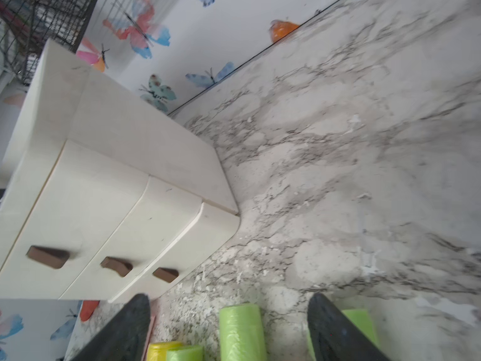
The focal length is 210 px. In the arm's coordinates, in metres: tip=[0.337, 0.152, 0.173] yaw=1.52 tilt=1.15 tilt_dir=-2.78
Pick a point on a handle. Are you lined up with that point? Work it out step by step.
Handle: at (49, 256)
Spot straight below the gripper: (339, 314)
Gap right in the image ≈ -0.225 m
Gap up in the image ≈ 0.048 m
Image right, in the arm's axes = (cos(yaw), sin(yaw)) = (cos(1.52), sin(1.52)) = (0.051, 0.999)
Image up, in the arm's axes = (-sin(yaw), cos(yaw)) = (-0.999, 0.051)
Move = gap right · image right + gap up · image up = -0.225 · (0.051, 0.999) + 0.048 · (-0.999, 0.051) = (-0.059, -0.222) m
New position = tip + move = (0.337, 0.152) + (-0.059, -0.222) = (0.278, -0.070) m
Distance to move = √((-0.059)² + (-0.222)²) = 0.230 m
Lined up (within 0.02 m)? 0.230 ≥ 0.02, so no
